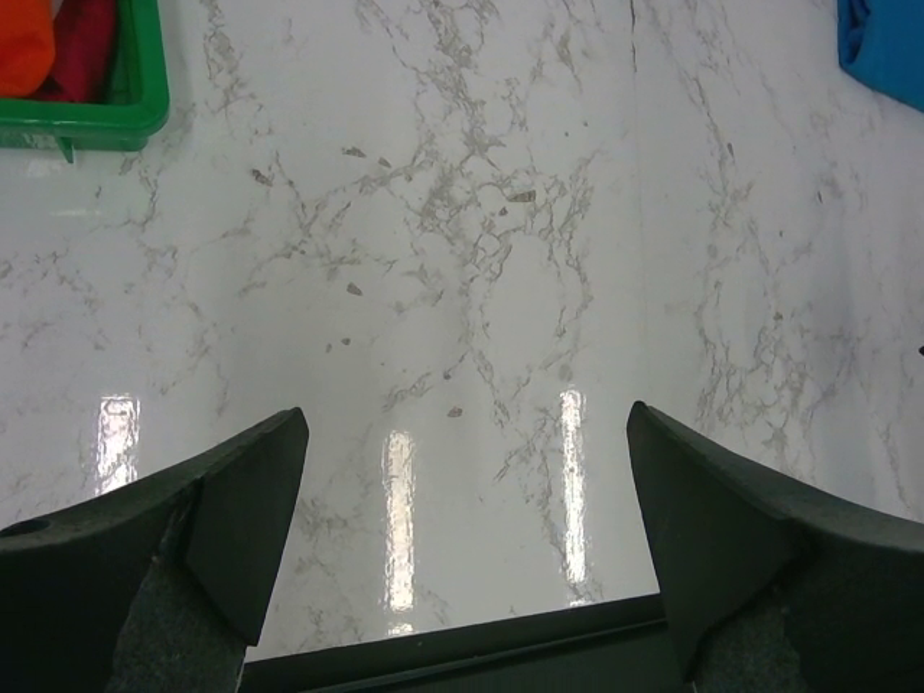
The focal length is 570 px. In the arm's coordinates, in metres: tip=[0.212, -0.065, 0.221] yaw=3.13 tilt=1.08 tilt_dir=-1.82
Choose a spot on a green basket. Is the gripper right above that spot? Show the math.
Green basket: at (133, 109)
Where the gripper would land: (322, 429)
Gap right in the image ≈ -0.105 m
Gap up in the image ≈ 0.147 m
Image right, in the arm's axes = (cos(yaw), sin(yaw)) = (cos(3.13), sin(3.13)) = (-1.000, 0.012)
Image up, in the arm's axes = (-sin(yaw), cos(yaw)) = (-0.012, -1.000)
Move = gap right × image right + gap up × image up = -0.105 × (-1.000, 0.012) + 0.147 × (-0.012, -1.000) = (0.103, -0.148) m
New position = tip + move = (0.212, -0.065) + (0.103, -0.148) = (0.315, -0.213) m
Length of the move = √(0.103² + (-0.148)²) = 0.180 m
Lined up (within 0.02 m)? 0.180 ≥ 0.02, so no
